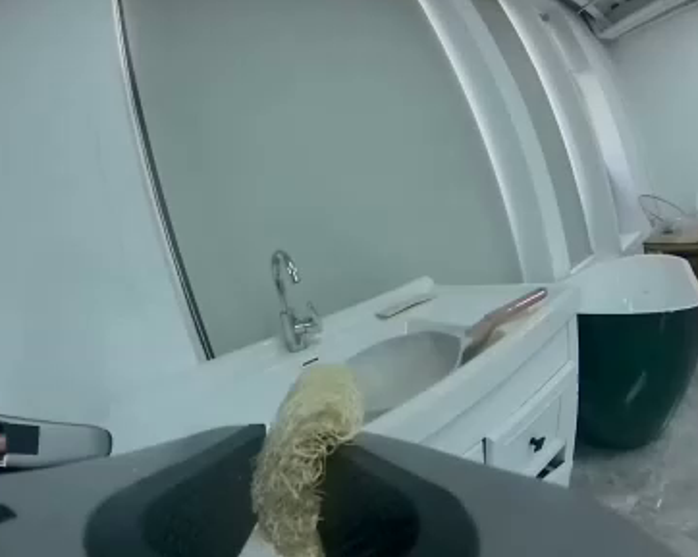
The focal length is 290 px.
Compared with the pan at (407, 361), is the scrubber at (305, 455) closer to the camera? Yes or no? yes
Please determine whether the spot at pixel (378, 18) is closer to the camera than the spot at pixel (91, 322). Yes or no? no
Given 8 centimetres, is the spot at pixel (78, 428) nearer the camera than that? Yes or no? no
Depth order question: does the spot at pixel (214, 133) come after the spot at pixel (132, 286) going away from the camera? Yes or no? yes
